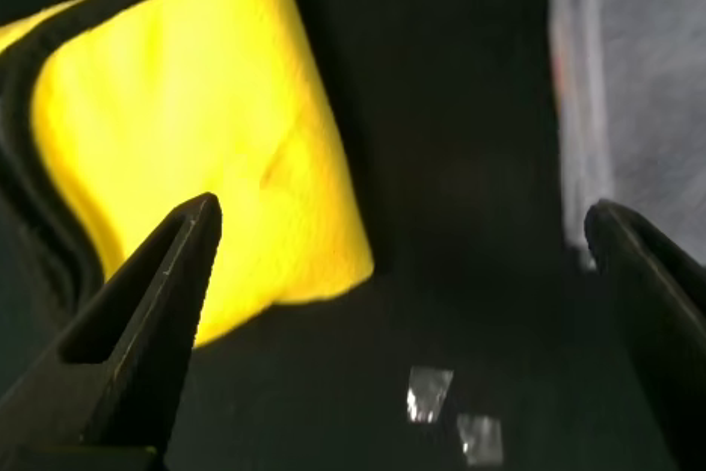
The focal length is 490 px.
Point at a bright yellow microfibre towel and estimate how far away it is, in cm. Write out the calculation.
Pixel: (181, 112)
Edge pixels: (140, 2), (252, 315)
Size in the image = sqrt((252 - 140)^2 + (315 - 2)^2) = 332 px
Physical size ≈ 12.3 cm
Depth = focal length * physical size / size in the image = 490 * 12.3 / 332 = 18.2 cm
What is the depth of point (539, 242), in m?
0.22
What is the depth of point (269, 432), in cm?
25.6
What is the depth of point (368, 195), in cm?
22.3
